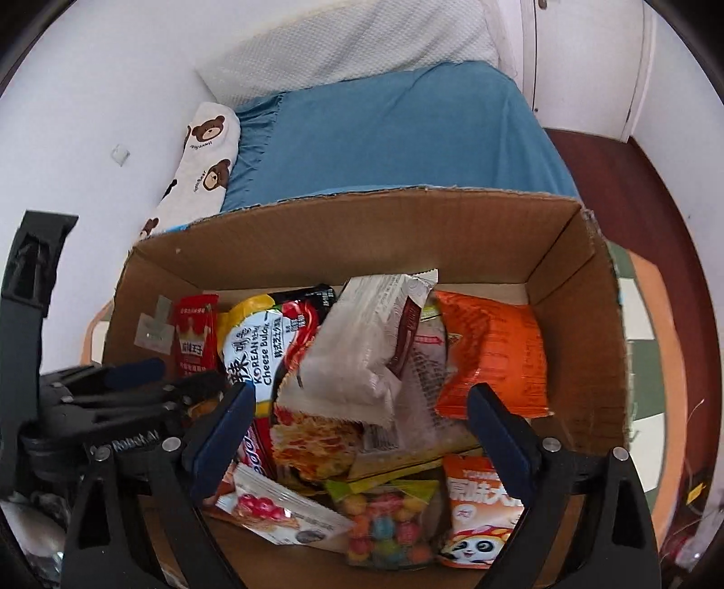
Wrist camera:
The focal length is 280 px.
Input: Need the farther of the spot at pixel <204, 272> and the orange bag near <493, 354> from the camera.
Output: the spot at pixel <204, 272>
Input: Depth estimate for the spot at pixel <354, 346>, please. No need to be exact. Spell it out.
Output: sixteen centimetres
Input: Say how far the spot at pixel <453, 321> is from the orange bag near <493, 354>. No need to be exact. Spell it out.
Output: four centimetres
Input: Let me know the depth of the spot at pixel <453, 321>. No need to be exact. Spell it out.
Output: nineteen centimetres
Input: Give me the depth of the spot at pixel <559, 209>. No need to be exact. Spell it out.
Output: twelve centimetres
Input: Tell me the distance from the camera to the spot at pixel <470, 488>. No need to be exact. Spell it out.
Output: fourteen centimetres
Input: Looking at this photo, what's the depth of the spot at pixel <368, 399>? No need to be exact. Spell it out.
Output: fifteen centimetres
